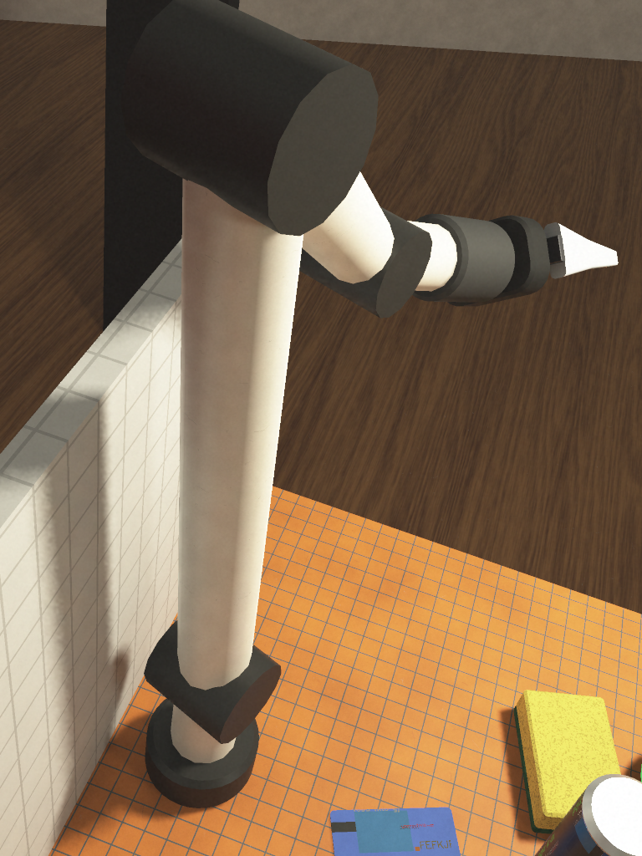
Of point (342, 145) and point (547, 752), the more distant from the viewpoint is point (547, 752).
The sponge @ (561, 751) lies at roughly 67.7 cm from the camera.
The depth at point (619, 478) is 201.7 cm.
Measured from the camera, point (192, 398) is 38.9 cm away.
The segment joining point (619, 478) and the sponge @ (561, 751) has a length of 142.3 cm.
The distance between the lens and point (437, 319) is 232.6 cm.
